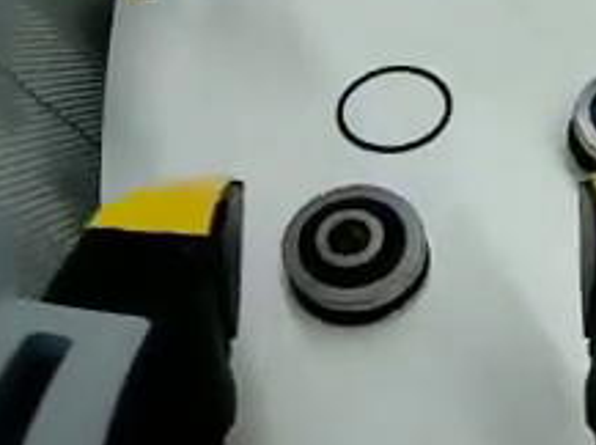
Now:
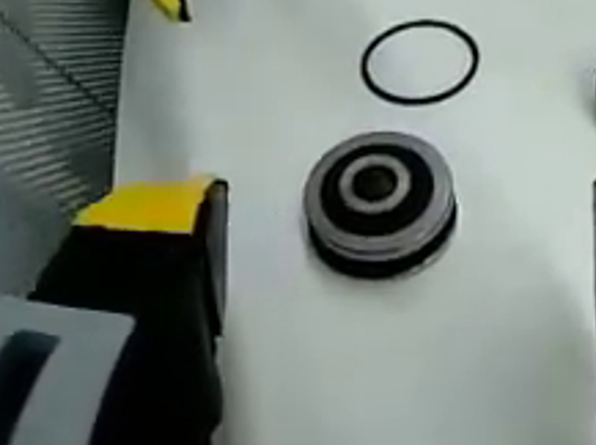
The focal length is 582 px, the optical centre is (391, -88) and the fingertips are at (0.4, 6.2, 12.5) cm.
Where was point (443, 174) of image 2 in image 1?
[416, 227]
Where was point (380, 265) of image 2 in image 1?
[357, 313]
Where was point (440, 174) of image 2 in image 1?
[413, 227]
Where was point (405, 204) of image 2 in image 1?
[378, 258]
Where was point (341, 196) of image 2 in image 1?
[318, 250]
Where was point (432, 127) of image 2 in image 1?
[406, 177]
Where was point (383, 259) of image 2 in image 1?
[359, 309]
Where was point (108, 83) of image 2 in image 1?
[91, 113]
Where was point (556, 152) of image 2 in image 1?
[528, 199]
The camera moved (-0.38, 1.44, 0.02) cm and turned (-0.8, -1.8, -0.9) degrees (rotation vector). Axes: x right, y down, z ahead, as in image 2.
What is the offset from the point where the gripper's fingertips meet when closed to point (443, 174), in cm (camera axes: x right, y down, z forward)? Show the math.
Match in image 1: (416, 227)
Lens distortion: too large to triangulate
Depth by eye ≈ 14.6 cm
Right of the camera ≈ 1.4 cm
Down from the camera ≈ 7.1 cm
Offset = (right, down, depth) - fingertips = (1.4, 7.1, 14.6) - (0.4, 6.2, 12.5) = (1.0, 0.9, 2.1) cm
If I closed now, would that point be between the fingertips? no
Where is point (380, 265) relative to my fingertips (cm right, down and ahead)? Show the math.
Match in image 1: (357, 313)
Lens distortion: too large to triangulate
Depth by eye ≈ 13.1 cm
Right of the camera ≈ -0.3 cm
Down from the camera ≈ 9.1 cm
Offset = (right, down, depth) - fingertips = (-0.3, 9.1, 13.1) - (0.4, 6.2, 12.5) = (-0.7, 2.9, 0.6) cm
If I closed now, would that point be between the fingertips? no
